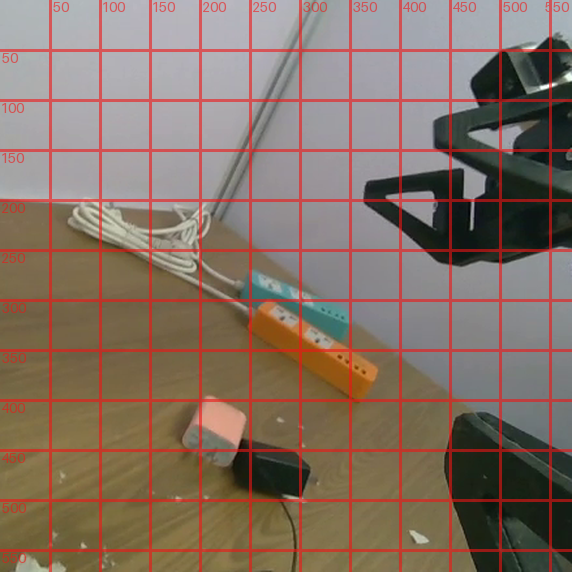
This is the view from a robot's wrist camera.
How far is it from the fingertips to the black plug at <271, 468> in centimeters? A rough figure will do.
My estimate: 31 cm.
